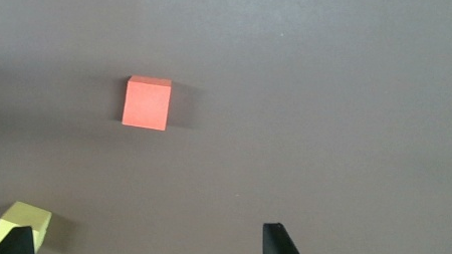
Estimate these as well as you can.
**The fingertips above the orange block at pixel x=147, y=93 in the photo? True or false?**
False.

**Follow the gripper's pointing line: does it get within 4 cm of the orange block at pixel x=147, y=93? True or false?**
True

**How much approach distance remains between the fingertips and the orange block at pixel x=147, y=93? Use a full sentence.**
The axial distance from the jaws to the orange block at pixel x=147, y=93 is 14.5 in.

